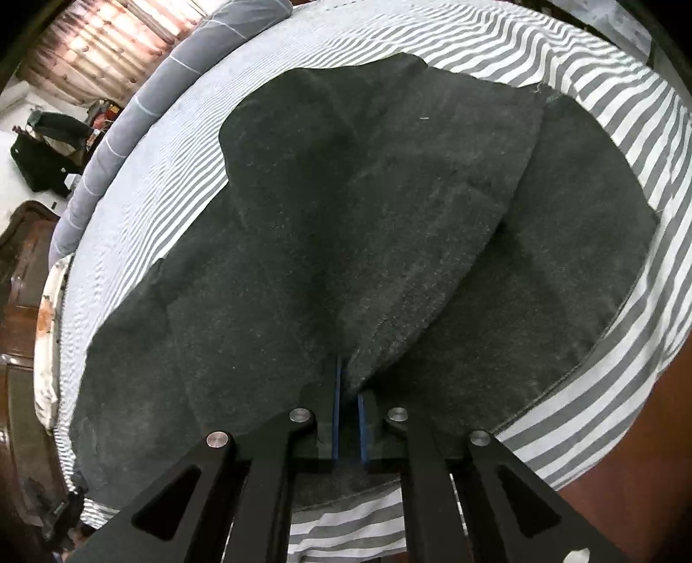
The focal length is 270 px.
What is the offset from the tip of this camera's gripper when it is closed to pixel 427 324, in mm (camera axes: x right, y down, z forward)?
(38, -22, -9)

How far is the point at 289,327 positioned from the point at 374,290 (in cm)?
5.1

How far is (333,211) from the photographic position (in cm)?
15.6

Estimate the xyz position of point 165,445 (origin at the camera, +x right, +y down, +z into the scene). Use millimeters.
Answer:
(-144, 121, 152)

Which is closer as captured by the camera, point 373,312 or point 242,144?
point 373,312

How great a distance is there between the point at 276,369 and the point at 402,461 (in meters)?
0.094

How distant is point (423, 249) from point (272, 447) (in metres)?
0.109

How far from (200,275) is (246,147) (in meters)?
0.106

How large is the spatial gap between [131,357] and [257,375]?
0.160 meters

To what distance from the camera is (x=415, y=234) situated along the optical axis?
5.20 inches

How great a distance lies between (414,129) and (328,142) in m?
0.062

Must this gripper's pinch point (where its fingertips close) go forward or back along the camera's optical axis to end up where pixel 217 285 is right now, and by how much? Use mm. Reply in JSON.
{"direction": "forward", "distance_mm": 40}

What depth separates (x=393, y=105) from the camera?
164 millimetres

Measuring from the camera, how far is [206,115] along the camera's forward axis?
1.017 ft

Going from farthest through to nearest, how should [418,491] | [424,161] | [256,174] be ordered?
1. [256,174]
2. [424,161]
3. [418,491]

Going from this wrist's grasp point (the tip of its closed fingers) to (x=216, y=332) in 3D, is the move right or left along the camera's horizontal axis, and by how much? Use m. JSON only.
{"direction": "left", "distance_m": 0.086}

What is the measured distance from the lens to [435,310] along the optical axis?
120mm

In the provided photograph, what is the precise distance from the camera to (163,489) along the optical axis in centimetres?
4.2

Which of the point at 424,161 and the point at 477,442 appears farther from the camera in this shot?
the point at 424,161

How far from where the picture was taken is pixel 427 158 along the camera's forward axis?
0.140m

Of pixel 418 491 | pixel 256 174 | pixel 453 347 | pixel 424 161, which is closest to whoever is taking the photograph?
pixel 418 491

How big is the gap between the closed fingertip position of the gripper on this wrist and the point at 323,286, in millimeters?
46

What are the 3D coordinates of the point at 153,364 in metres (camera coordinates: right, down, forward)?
(-0.161, 0.059, 0.177)

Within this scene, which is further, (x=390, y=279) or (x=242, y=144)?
(x=242, y=144)

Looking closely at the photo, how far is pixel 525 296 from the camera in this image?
109 millimetres

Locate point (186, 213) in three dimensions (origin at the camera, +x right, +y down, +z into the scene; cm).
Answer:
(-15.2, -7.8, 21.5)

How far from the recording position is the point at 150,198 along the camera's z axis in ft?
0.946
